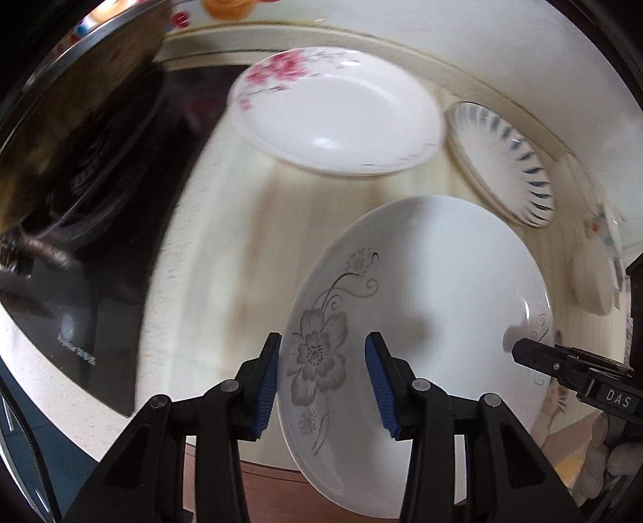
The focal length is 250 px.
<question>How far is the point at (424,216) from where the picture was taken? Answer in a sentence.</question>
<answer>It's roughly 16.1 cm from the lens.</answer>
<question>How far is the point at (211,359) from where the picture was taken? Answer in a sentence.</question>
<answer>It's roughly 17.7 cm from the lens.</answer>
<question>How far is the point at (501,283) from where the picture was taken? Answer in a sentence.</question>
<answer>It's roughly 16.5 cm from the lens.</answer>
<question>How far is the point at (464,208) from where the picture was taken? Answer in a sentence.</question>
<answer>It's roughly 15.8 cm from the lens.</answer>
<question>How far is the point at (415,364) from where the picture was taken? Answer in a sentence.</question>
<answer>It's roughly 16.1 cm from the lens.</answer>
<question>How far is the point at (181,159) from where the picture was taken? Answer in a sentence.</question>
<answer>It's roughly 20.5 cm from the lens.</answer>
<question>Depth estimate for the point at (160,196), please. Tell me briefly.</question>
<answer>Somewhere near 19.4 cm.</answer>
